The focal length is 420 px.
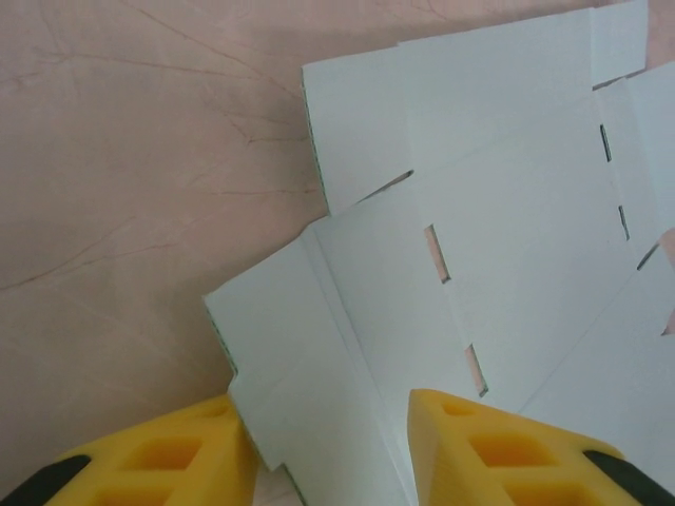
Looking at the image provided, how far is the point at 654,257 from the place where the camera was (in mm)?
248

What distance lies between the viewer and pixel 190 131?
0.308 feet

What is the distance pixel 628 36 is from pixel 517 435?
27.0cm

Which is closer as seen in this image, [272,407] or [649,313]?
[272,407]

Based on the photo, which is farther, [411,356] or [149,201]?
[411,356]

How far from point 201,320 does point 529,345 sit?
13.4 cm

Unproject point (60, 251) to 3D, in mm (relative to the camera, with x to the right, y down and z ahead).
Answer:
(-52, -1, 79)

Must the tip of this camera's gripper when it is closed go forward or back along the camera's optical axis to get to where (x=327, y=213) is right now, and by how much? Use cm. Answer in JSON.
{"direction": "forward", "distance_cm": 2.1}

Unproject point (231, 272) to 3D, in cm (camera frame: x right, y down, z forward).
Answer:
(-2.4, 0.4, 9.8)

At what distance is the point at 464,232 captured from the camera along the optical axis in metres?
0.147

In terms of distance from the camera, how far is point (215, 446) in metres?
0.066

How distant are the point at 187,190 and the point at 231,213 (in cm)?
1.1

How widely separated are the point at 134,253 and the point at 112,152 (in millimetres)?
21

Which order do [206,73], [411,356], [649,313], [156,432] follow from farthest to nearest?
[649,313] → [411,356] → [206,73] → [156,432]

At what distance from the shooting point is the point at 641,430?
0.738 ft

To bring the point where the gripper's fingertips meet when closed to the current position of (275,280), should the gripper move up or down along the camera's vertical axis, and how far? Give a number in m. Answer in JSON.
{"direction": "up", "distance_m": 0.028}

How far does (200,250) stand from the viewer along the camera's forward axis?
0.308 feet

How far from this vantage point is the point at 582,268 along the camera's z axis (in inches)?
7.71

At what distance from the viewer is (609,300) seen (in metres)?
0.210

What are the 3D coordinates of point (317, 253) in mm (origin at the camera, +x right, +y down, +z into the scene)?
(-4, 0, 112)

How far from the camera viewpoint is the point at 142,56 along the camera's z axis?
8.9 centimetres

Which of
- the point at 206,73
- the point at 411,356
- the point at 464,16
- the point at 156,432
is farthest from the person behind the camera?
the point at 464,16

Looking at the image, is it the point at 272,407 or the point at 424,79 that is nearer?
the point at 272,407

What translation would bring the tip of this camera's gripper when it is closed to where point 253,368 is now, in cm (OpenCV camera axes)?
(-2.0, -0.8, 0.7)

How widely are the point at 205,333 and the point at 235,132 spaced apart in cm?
4.8

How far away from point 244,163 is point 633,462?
25.2cm

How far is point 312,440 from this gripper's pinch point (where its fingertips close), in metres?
0.021
